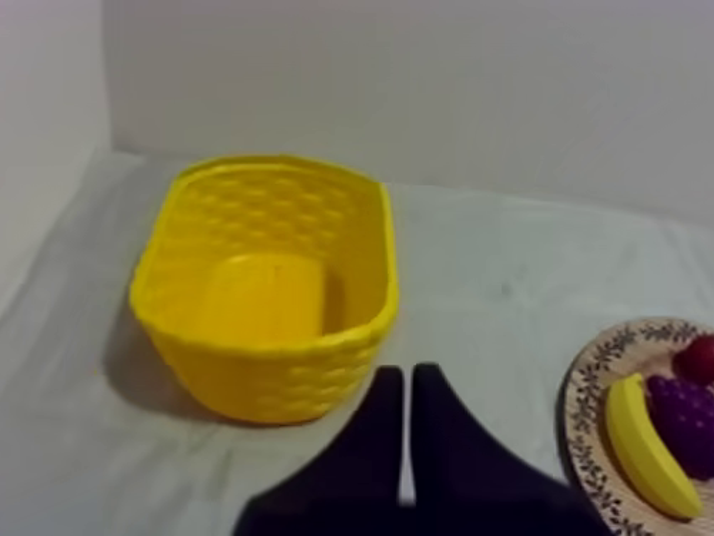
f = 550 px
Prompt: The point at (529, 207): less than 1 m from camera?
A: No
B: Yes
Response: B: Yes

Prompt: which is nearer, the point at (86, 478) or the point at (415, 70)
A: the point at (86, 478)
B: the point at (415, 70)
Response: A: the point at (86, 478)

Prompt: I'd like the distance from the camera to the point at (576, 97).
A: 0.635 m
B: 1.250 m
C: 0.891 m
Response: A: 0.635 m

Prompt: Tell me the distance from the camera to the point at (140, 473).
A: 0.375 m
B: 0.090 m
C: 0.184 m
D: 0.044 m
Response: A: 0.375 m

